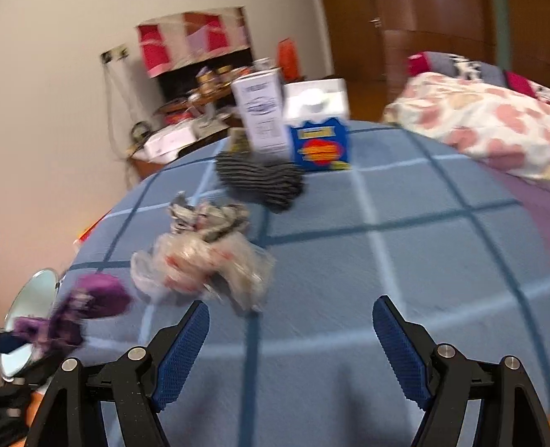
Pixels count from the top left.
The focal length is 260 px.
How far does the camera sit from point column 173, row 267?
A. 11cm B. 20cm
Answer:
B.
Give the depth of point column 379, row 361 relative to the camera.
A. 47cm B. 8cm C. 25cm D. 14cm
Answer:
D.
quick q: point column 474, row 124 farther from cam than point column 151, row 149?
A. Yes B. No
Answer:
B.
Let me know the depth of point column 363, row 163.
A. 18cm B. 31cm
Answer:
B.
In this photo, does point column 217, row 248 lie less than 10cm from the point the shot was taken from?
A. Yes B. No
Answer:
B.
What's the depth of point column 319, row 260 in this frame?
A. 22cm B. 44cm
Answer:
A.
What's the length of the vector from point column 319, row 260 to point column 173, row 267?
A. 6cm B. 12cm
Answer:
B.
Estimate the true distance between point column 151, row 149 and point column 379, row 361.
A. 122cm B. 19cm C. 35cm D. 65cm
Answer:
A.
